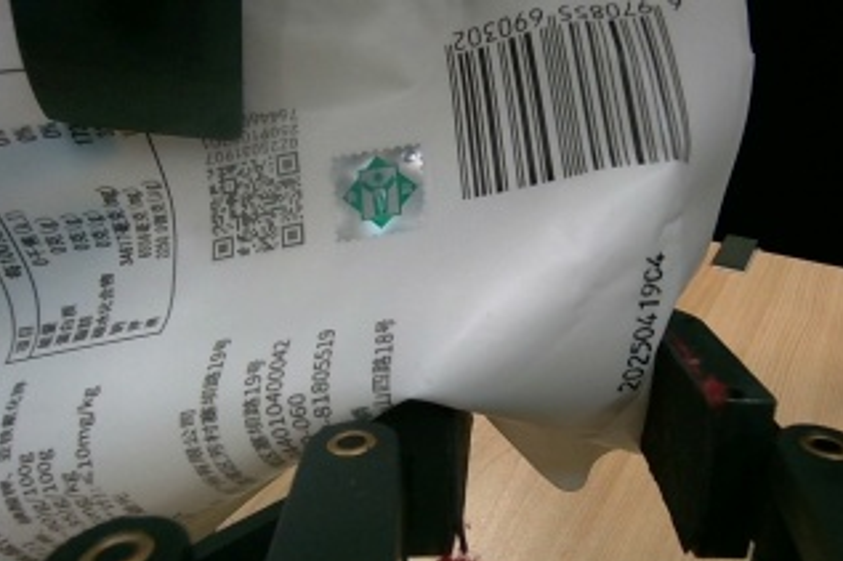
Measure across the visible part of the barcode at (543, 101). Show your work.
True size ≈ 2.8 cm
Edge pixels: (457, 117), (680, 78)
Size in pixels = √((680 - 457)² + (117 - 78)²) = 226 px
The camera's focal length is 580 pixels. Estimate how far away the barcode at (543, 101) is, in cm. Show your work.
Distance from the camera = focal length × true size / size in pixels = 580 × 2.8 / 226 = 7.2 cm
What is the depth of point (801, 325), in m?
0.308
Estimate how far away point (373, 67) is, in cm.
7.5
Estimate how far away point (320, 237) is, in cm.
7.6
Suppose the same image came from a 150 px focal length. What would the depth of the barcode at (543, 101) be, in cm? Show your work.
Distance from the camera = focal length × true size / size in pixels = 150 × 2.8 / 226 = 1.9 cm
